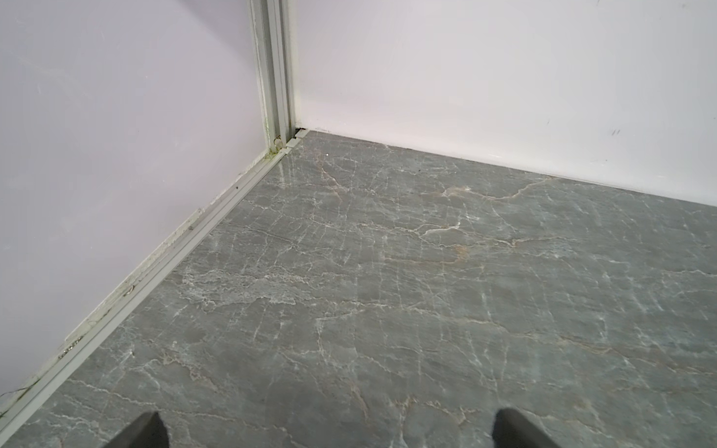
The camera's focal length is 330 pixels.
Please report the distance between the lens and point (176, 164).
about 0.324 meters
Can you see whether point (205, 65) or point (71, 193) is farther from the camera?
point (205, 65)
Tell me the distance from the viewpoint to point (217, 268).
about 0.267 meters
